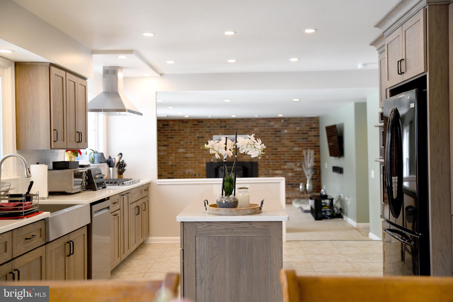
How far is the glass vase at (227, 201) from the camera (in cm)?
355.0
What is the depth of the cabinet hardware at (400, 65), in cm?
409.1
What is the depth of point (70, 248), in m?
4.126
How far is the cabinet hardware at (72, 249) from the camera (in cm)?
419.8
